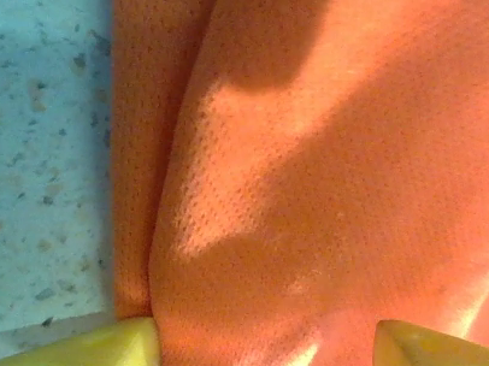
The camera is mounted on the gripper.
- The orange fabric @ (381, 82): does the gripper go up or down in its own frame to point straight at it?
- In the gripper's own frame, pointing straight at the orange fabric @ (381, 82) requires the gripper to move up.
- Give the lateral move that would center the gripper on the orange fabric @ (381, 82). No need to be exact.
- With respect to the gripper tips, the lateral displacement of the orange fabric @ (381, 82) is 2 cm to the right.
